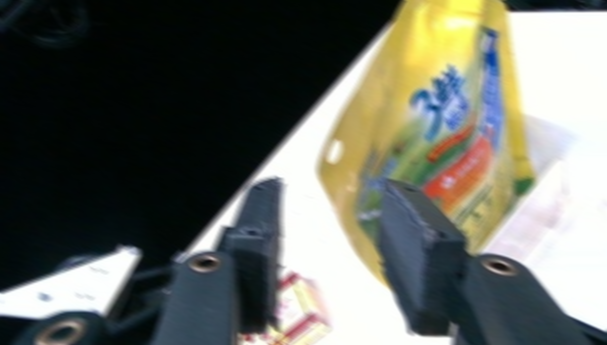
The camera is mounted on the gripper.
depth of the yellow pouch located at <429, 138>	164 millimeters
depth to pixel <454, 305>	71 millimeters
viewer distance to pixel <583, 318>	220 millimeters
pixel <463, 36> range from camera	152 millimeters
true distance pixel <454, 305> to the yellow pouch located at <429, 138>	106 millimeters
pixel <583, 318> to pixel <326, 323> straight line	185 millimeters
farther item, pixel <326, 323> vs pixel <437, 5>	pixel <326, 323>
